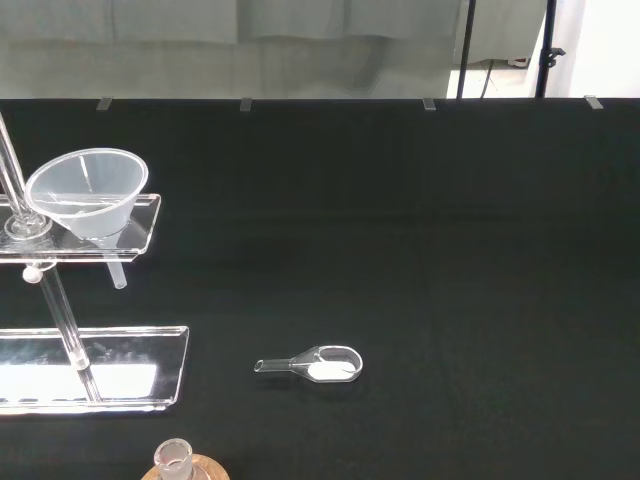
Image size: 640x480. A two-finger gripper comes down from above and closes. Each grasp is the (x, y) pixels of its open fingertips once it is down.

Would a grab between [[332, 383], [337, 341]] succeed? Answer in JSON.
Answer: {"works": true}

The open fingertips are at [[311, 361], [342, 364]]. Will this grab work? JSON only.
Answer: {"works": false, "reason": "too_narrow"}

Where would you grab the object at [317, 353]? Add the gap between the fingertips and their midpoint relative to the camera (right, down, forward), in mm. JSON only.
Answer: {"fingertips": [[325, 387], [333, 339]], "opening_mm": 61, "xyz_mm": [6, 122, 615]}

